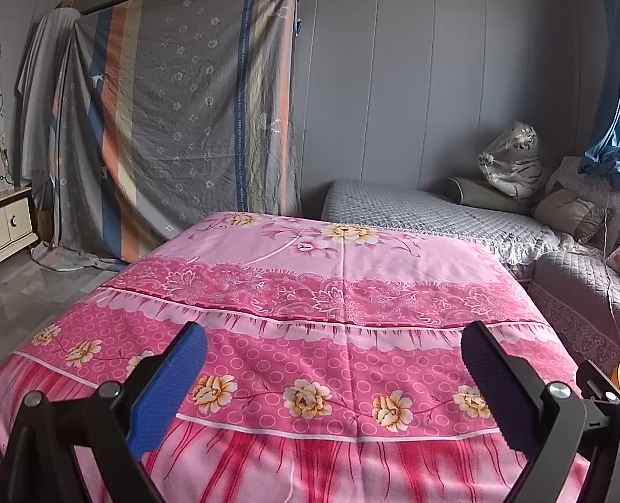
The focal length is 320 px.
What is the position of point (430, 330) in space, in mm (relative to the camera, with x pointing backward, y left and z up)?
(-391, -159, -108)

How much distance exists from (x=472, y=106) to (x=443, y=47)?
18.24 inches

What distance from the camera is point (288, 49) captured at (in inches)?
53.56

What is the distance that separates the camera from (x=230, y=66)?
4.407ft

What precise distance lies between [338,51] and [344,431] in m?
2.080

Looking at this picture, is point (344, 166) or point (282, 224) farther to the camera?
point (344, 166)

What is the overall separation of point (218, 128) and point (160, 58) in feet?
1.831

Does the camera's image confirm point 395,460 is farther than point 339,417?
No

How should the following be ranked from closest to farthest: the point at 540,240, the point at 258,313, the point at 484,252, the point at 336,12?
the point at 258,313 → the point at 484,252 → the point at 540,240 → the point at 336,12

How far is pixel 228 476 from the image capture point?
0.614 feet

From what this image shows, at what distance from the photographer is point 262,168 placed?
1530 millimetres

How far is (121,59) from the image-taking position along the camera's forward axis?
51.83 inches

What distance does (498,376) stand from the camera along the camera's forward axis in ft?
0.248

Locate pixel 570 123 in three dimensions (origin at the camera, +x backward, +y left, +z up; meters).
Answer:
(-1.714, -2.061, 1.003)

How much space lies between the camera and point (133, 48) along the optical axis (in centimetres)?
129.5

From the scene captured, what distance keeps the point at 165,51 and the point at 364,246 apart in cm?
153.1

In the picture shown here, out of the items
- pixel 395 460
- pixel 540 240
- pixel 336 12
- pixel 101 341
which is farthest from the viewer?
pixel 336 12

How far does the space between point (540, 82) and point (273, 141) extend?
204.5cm

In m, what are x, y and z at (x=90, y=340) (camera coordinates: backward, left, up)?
(-0.305, 0.269, -0.111)

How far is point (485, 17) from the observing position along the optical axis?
1511 millimetres

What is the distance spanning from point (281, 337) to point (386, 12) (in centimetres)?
214.3

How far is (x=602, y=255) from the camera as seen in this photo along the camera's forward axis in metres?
1.060
